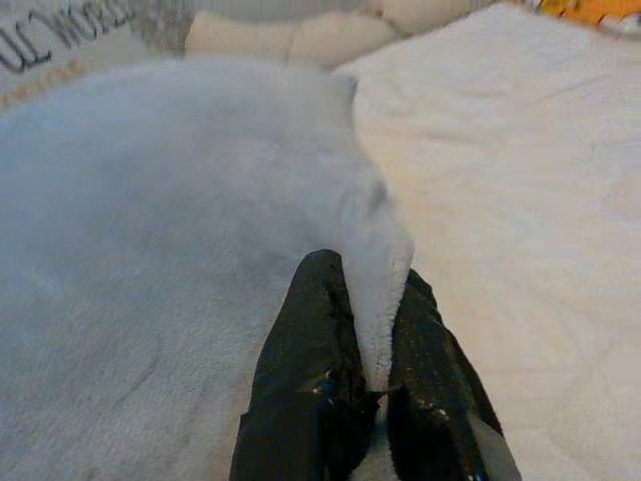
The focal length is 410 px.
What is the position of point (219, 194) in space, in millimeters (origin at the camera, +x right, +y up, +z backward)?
(-29, 12, -119)

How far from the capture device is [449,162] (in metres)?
0.439

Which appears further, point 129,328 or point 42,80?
point 42,80

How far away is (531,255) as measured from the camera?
0.299 meters

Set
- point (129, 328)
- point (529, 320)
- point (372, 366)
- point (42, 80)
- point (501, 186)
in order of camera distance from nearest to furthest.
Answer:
point (372, 366) < point (129, 328) < point (529, 320) < point (501, 186) < point (42, 80)

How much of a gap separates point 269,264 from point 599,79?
53.8 centimetres

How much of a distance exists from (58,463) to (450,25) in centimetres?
97.8

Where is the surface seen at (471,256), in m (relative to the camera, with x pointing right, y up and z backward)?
(0.117, -0.015, -0.316)

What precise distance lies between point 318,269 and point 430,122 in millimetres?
501

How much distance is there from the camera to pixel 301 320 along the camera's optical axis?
0.224ft

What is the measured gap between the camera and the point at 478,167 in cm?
41.4

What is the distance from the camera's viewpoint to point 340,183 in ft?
0.352

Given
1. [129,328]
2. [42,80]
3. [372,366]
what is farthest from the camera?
[42,80]

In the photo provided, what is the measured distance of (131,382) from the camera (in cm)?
9.2

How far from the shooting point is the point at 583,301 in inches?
10.05

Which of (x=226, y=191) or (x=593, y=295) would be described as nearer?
(x=226, y=191)

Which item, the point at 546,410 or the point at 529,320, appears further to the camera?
the point at 529,320

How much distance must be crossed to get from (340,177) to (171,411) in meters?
0.069

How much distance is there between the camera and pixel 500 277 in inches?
11.45

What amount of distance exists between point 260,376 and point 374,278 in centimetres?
2.7

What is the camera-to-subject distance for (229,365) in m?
0.093

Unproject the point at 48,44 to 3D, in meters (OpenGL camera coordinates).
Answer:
(-0.430, 0.305, -0.644)

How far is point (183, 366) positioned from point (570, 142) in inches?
16.81
